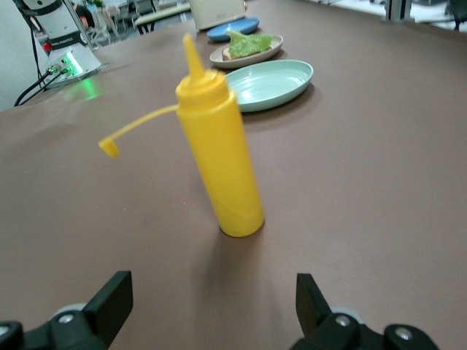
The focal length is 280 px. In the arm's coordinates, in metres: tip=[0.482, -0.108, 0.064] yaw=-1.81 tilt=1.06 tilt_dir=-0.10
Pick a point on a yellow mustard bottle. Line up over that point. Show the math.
Yellow mustard bottle: at (208, 111)
Where the gripper would land: (243, 330)
Offset right in the image ≈ 0.009 m, ignoring height (the point only appears left of the landing spot because of the viewpoint)
Offset up in the image ≈ 0.089 m
Image right, in the arm's axes = (cos(yaw), sin(yaw)) = (cos(-1.81), sin(-1.81)) = (-0.237, -0.972)
Image up, in the arm's axes = (-sin(yaw), cos(yaw)) = (0.972, -0.237)
Move = offset right × image right + offset up × image up = 0.009 × (-0.237, -0.972) + 0.089 × (0.972, -0.237) = (0.084, -0.030) m
Goal = tip + move = (0.482, -0.108) + (0.084, -0.030) = (0.566, -0.138) m
Length of the move = √(0.084² + (-0.030)²) = 0.089 m
Already lined up (within 0.02 m)? 0.089 ≥ 0.02, so no
